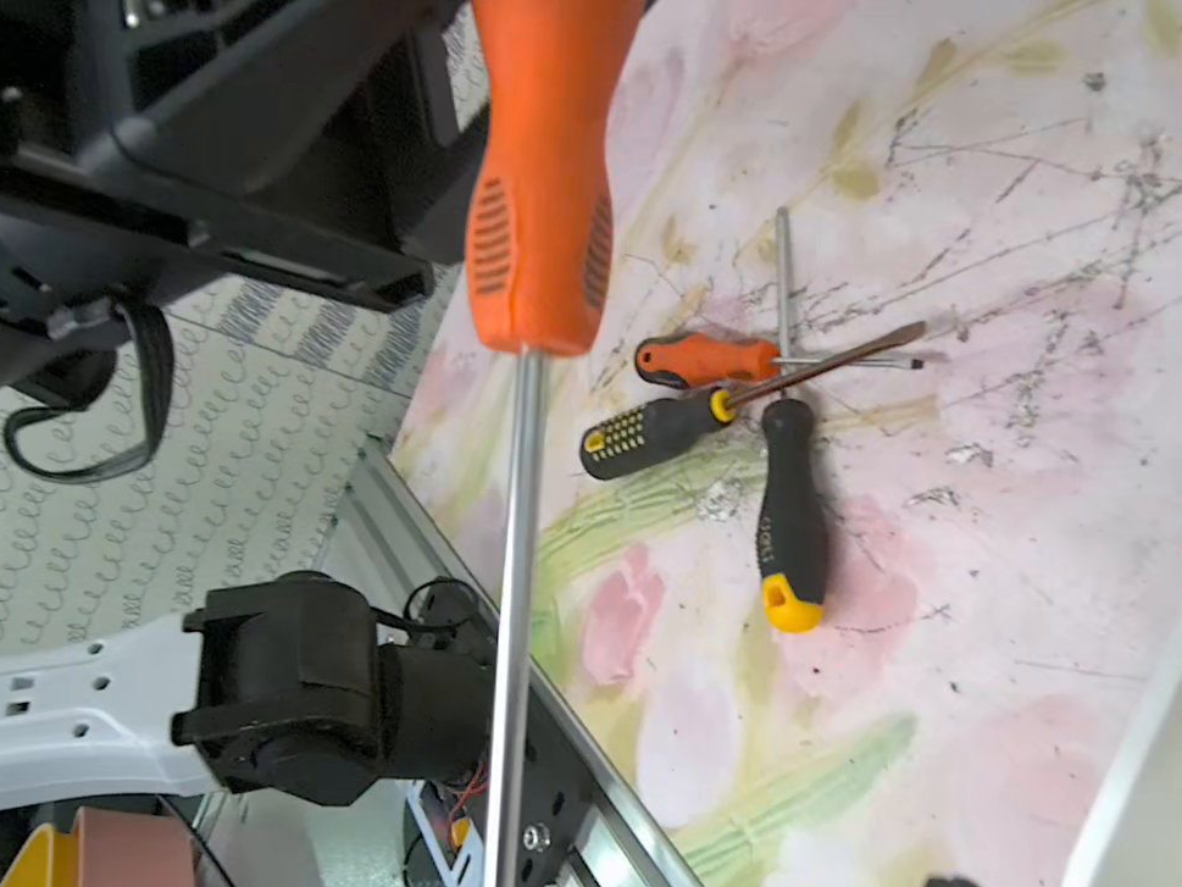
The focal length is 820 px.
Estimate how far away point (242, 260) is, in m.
0.159
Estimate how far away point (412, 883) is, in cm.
47.5
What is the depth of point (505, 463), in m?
0.522
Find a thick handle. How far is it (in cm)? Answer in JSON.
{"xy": [794, 531], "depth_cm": 31.3}
